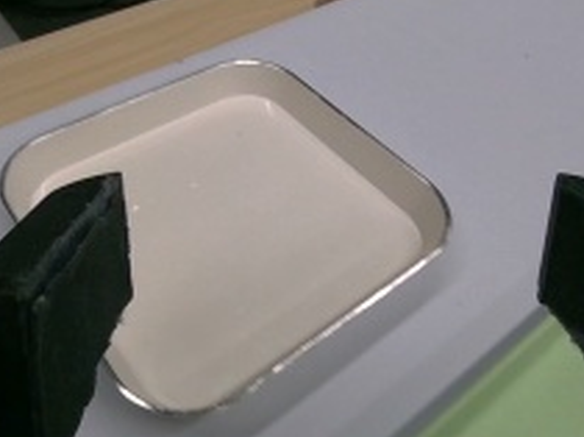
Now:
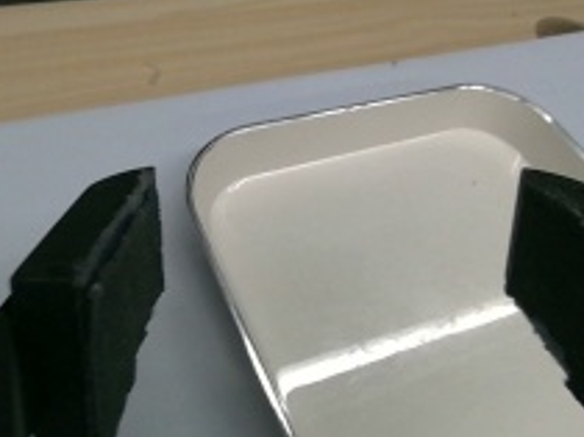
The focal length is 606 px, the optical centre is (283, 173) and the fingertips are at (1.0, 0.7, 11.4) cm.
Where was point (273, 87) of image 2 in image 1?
[79, 102]
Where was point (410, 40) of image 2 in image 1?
[207, 38]
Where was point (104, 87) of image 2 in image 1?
out of view
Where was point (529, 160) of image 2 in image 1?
[285, 107]
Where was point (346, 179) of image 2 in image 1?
[137, 155]
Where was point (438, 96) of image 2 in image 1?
[199, 76]
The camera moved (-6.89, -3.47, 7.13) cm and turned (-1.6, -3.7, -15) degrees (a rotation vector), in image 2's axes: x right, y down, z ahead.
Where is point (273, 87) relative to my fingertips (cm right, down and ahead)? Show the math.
Match in image 1: (79, 102)
Lens distortion: small
Corrected for the turn = (79, 102) rotated by (1.6, 3.7, 15) degrees = (147, 42)
Disparity in x = 147 - 273 = -126 px
Pixels from centre = 147 - 283 = -136 px
Depth = (focal length * move right - pixels from centre * move ahead) / disparity = (606 * (-6.89) - (-136) * 7.13) / (-126) = (-4175.34 - (-969.68)) / (-126) = -3205.66 / (-126) = 25.4 cm
Right of the camera = (x - centre x) * depth / focal length = (273 - 283) * 25.4 / 606 = -0.4 cm
Down from the camera = (y - centre y) * depth / focal length = (87 - 173) * 25.4 / 606 = -3.6 cm
Offset = (right, down, depth) - fingertips = (-0.4, -3.6, 25.4) - (1.0, 0.7, 11.4) = (-1.4, -4.3, 14.0) cm
Between the fingers? no
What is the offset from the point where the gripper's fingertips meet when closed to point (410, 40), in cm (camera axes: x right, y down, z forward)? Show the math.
Match in image 1: (207, 38)
Lens distortion: small
Corrected for the turn = (207, 38) rotated by (1.6, 3.7, 15) degrees = (285, 11)
Disparity in x = 285 - 410 = -125 px
Pixels from centre = 285 - 283 = 2 px
Depth = (focal length * move right - pixels from centre * move ahead) / disparity = (606 * (-6.89) - 2 * 7.13) / (-125) = (-4175.34 - 14.26) / (-125) = -4189.6 / (-125) = 33.5 cm
Right of the camera = (x - centre x) * depth / focal length = (410 - 283) * 33.5 / 606 = 7.0 cm
Down from the camera = (y - centre y) * depth / focal length = (40 - 173) * 33.5 / 606 = -7.4 cm
Offset = (right, down, depth) - fingertips = (7.0, -7.4, 33.5) - (1.0, 0.7, 11.4) = (6.0, -8.1, 22.1) cm
Between the fingers? no
